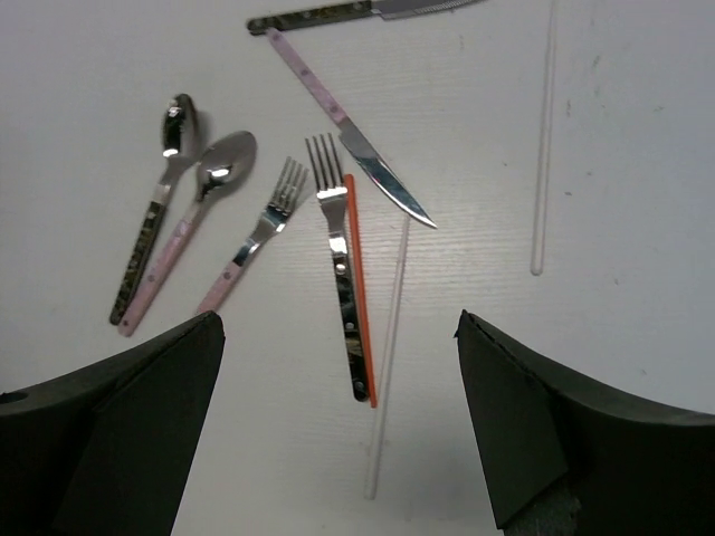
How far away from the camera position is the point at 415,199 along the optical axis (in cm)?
35.2

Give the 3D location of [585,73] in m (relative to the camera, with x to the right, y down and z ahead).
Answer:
(0.179, -0.158, 0.339)

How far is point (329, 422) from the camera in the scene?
13.54 inches

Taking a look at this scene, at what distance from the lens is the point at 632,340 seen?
0.31m

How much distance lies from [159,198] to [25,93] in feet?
0.69

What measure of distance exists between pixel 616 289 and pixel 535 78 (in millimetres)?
176

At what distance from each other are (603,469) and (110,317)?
1.358 feet

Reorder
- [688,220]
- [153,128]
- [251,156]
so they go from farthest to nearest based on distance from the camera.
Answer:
[153,128]
[251,156]
[688,220]

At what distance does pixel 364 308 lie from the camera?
0.35 metres

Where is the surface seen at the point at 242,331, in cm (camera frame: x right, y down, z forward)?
(-9.6, 4.7, 36.7)

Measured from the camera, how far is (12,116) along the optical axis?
0.44 meters

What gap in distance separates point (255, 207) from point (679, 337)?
13.39 inches

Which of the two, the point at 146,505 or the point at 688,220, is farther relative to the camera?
the point at 688,220

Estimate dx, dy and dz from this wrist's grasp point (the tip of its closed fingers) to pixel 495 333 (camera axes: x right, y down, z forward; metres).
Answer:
(0.045, 0.000, -0.027)

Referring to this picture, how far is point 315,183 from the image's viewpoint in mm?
371

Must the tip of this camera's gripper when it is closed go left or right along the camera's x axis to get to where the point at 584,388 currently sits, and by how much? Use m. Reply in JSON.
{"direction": "right", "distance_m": 0.051}

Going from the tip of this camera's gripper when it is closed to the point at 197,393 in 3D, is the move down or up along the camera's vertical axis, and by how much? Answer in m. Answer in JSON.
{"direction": "down", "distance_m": 0.018}

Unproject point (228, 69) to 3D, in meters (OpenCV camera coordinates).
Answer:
(-0.120, -0.189, 0.401)

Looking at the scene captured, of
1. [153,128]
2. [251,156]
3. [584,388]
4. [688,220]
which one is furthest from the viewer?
[153,128]

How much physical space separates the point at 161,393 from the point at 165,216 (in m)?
0.33

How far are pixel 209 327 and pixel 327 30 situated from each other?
1.129 feet

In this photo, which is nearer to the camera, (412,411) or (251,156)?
(412,411)

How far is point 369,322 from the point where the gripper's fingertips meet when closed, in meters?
0.20

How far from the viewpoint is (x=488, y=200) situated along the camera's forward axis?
342 millimetres

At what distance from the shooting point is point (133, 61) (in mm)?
423

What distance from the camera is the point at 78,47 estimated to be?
1.439 feet
